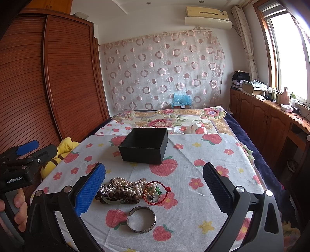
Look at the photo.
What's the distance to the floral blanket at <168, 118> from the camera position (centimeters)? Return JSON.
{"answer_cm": 137.0}
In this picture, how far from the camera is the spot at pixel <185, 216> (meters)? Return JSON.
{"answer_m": 0.184}
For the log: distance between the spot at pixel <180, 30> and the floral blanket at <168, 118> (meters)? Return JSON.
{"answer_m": 1.688}
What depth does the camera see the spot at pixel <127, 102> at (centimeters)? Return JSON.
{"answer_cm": 230.8}
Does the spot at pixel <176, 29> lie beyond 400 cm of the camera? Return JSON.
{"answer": false}
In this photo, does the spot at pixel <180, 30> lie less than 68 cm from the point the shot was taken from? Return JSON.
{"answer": false}
